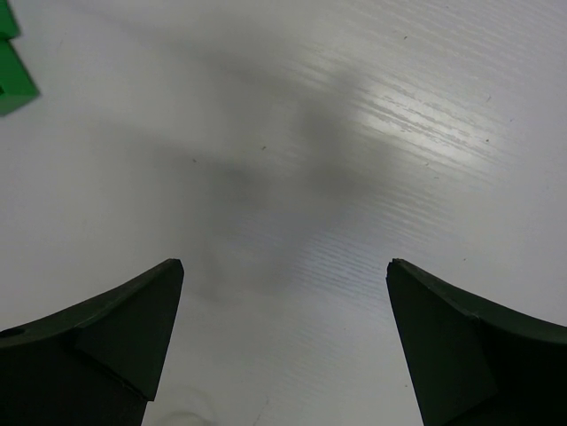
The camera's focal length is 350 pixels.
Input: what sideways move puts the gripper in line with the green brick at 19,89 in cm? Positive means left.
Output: 14.3
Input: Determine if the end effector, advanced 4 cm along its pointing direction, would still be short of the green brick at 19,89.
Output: Yes
